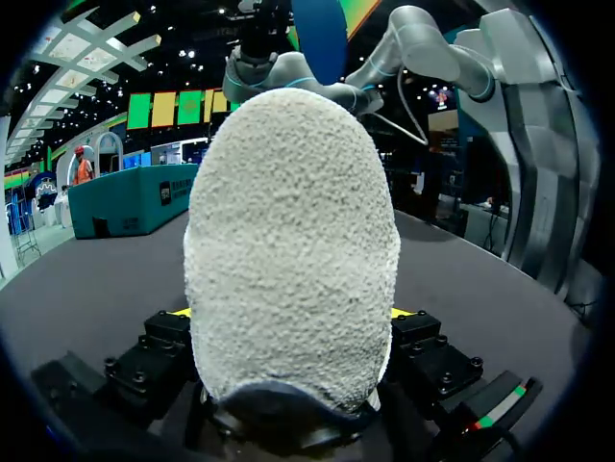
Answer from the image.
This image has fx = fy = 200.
Range to the point at 196,70 (centimetres)? Use a full sentence. -> The camera depth at the point at 196,70 is 339.6 centimetres.
The point at 318,181 is how far from the point at 162,359 (centimetres)? Use a full sentence. -> Measured point to point, the point at 162,359 and the point at 318,181 are 7.8 centimetres apart.
Report the depth value at the point at 318,181. I need it in centimetres. Use a full sentence. -> The distance from the camera to the point at 318,181 comes out to 5.3 centimetres.
What is the depth value of the point at 198,123 (centimetres)? Use a full sentence. -> The point at 198,123 lies at roughly 388.3 centimetres from the camera.
Let me check the distance from the point at 198,123 to the point at 136,288. I need it in centimetres. Use a full sentence. -> The point at 136,288 lies at a distance from the point at 198,123 of about 500.6 centimetres.
Depth reading at the point at 136,288 (centimetres)? Use a full sentence. -> The distance from the camera to the point at 136,288 is 16.8 centimetres.
Find the distance between the point at 373,267 and the camera. I need it in centimetres. Use a full sentence. -> The point at 373,267 sits 5.5 centimetres from the camera.
Which object has the greater depth, the point at 188,88 or the point at 162,359? Use a full sentence. -> Looking at the point at 188,88 and the point at 162,359, the one further back is the point at 188,88.
